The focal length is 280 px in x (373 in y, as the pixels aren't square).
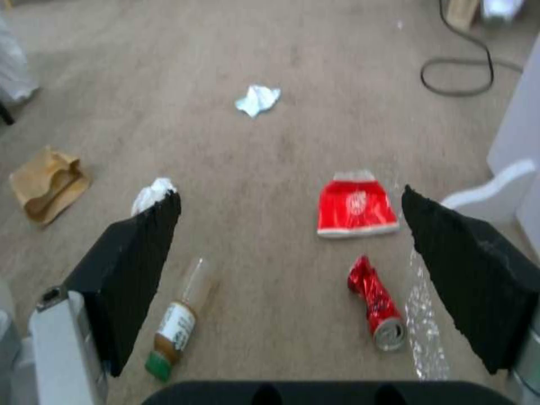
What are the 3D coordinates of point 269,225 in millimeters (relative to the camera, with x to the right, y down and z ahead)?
(-7, 42, 613)

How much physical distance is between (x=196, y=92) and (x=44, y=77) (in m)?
0.829

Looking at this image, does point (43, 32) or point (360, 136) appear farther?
point (43, 32)

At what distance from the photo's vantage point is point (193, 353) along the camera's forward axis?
47.3cm

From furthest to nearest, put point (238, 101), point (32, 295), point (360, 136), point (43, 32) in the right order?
point (43, 32)
point (238, 101)
point (360, 136)
point (32, 295)

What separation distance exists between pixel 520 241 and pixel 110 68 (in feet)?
4.856

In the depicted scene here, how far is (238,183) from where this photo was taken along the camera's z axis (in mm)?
703

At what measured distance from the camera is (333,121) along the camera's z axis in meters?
0.805

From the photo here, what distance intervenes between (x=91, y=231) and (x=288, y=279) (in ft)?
1.621

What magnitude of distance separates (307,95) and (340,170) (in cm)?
29.9

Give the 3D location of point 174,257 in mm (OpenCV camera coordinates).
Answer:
(-212, 92, 592)

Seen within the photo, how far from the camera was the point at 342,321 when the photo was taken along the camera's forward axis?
474mm

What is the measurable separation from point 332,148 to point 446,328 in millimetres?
411

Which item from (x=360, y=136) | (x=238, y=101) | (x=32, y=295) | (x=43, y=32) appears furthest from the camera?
(x=43, y=32)

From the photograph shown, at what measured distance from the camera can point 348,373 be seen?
427 millimetres

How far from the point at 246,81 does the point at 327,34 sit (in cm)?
41.2

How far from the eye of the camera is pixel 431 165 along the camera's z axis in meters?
0.658

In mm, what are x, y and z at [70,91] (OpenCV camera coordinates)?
(-847, -343, 1137)

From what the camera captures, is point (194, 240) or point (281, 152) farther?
point (281, 152)

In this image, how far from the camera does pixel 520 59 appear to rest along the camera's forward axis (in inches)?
33.99

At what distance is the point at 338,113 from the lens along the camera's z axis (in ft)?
2.702

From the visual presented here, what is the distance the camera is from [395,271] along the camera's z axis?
0.514 meters

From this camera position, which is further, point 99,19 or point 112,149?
point 99,19
